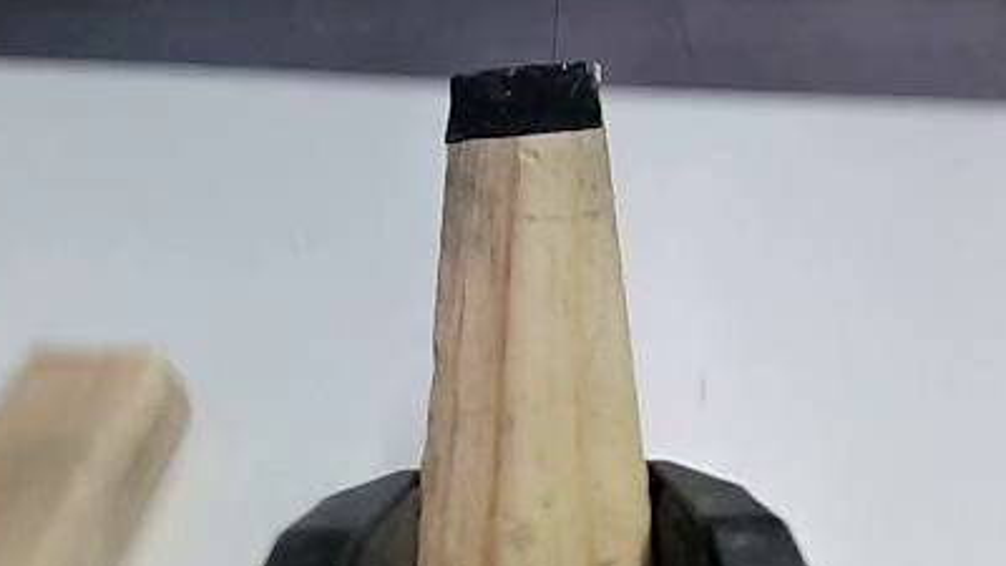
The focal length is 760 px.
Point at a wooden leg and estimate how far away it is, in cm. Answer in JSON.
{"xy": [519, 393], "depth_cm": 9.7}
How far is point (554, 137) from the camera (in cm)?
12.5
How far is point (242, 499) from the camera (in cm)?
16.5
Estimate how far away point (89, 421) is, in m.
0.156
